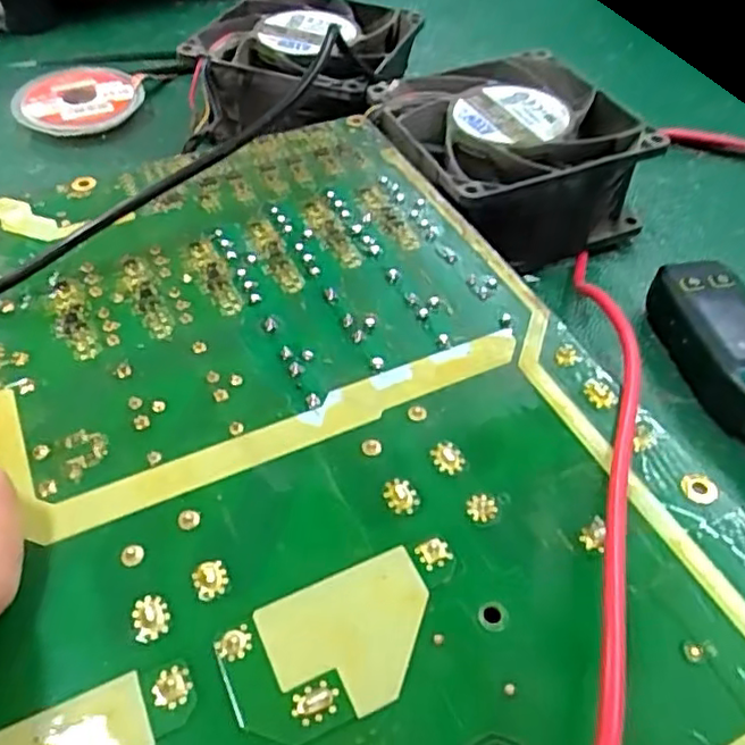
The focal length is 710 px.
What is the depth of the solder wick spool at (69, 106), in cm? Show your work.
Endpoints: (11, 100), (144, 99)
Actual size ≈ 5.9 cm
Size in pixels = √((144 − 11)² + (100 − 99)²) = 133 px
Distance from the camera = focal length × actual size / size in pixels = 710 × 5.9 / 133 = 31.5 cm
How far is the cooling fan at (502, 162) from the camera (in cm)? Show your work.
Endpoints: (450, 69), (621, 243)
Actual size ≈ 9.2 cm
Size in pixels = √((621 − 450)² + (243 − 69)²) = 244 px
Distance from the camera = focal length × actual size / size in pixels = 710 × 9.2 / 244 = 26.8 cm
